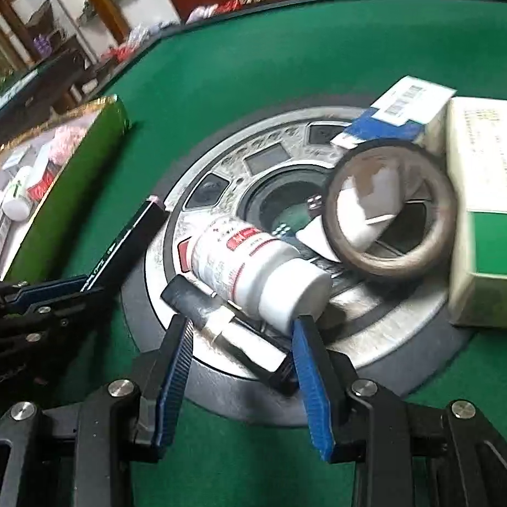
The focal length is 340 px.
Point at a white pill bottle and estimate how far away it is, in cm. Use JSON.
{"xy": [256, 271], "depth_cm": 13.0}
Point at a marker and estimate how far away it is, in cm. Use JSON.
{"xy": [131, 243], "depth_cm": 21.4}
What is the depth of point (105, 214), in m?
0.268
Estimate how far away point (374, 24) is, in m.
0.312
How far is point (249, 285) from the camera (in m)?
0.130
